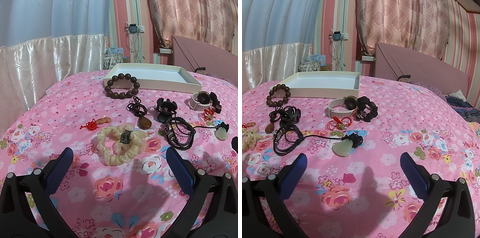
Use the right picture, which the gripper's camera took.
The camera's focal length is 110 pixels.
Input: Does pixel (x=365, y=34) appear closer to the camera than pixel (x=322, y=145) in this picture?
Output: no
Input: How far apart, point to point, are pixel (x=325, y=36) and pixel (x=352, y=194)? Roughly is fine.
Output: 150cm
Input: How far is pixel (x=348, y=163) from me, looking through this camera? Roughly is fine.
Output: 16cm
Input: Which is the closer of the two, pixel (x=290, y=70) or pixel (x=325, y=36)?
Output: pixel (x=290, y=70)
